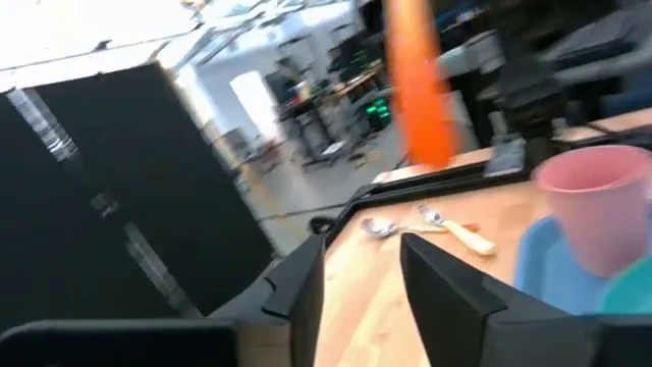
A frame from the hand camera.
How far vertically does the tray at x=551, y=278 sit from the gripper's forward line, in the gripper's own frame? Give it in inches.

5.8 inches down

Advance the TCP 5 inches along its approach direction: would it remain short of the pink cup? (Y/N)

Y

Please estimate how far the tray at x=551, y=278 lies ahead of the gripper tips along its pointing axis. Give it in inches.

7.4 inches

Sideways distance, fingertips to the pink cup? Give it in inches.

9.6 inches to the right

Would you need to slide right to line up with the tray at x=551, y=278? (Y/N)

Y

